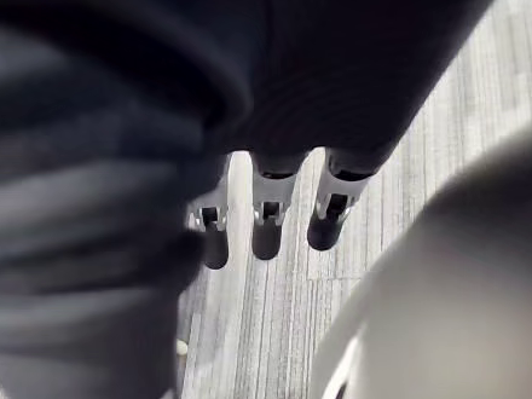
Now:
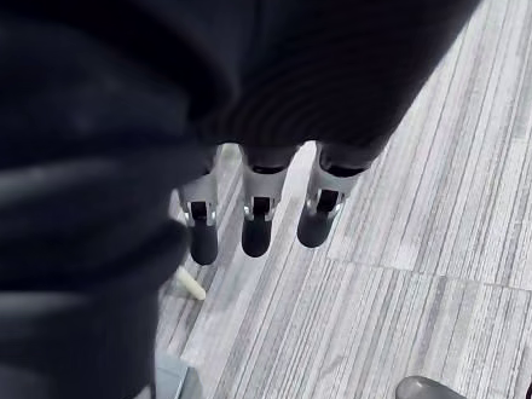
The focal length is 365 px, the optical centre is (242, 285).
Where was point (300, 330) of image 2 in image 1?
[302, 365]
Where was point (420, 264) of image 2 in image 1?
hidden
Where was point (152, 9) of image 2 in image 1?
on the gripper
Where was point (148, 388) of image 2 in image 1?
on the gripper
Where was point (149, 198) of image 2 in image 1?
on the gripper
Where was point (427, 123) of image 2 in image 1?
hidden
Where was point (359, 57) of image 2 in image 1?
on the gripper
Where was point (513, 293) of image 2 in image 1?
hidden
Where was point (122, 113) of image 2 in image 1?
on the gripper
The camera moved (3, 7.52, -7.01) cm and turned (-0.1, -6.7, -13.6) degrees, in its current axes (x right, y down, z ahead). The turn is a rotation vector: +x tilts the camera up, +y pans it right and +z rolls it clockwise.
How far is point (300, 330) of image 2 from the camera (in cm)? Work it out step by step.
In image 1: (302, 365)
Lens distortion: small
With the camera's turn undone = (302, 365) rotated by (0.1, 6.7, 13.6) degrees = (325, 383)
Disparity in y = 383 − 330 = 53 px
Pixels from centre = 383 − 285 = 98 px
Depth = (focal length × move down − pixels from centre × move ahead) ÷ disparity = (365 × 7.52 − 98 × (-7.01)) ÷ 53 = (2744.8 − (-686.98)) ÷ 53 = 3431.78 ÷ 53 = 64.8 cm
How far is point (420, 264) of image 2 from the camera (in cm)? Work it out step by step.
In image 1: hidden, so can't triangulate
Depth by eye ≈ 60.9 cm
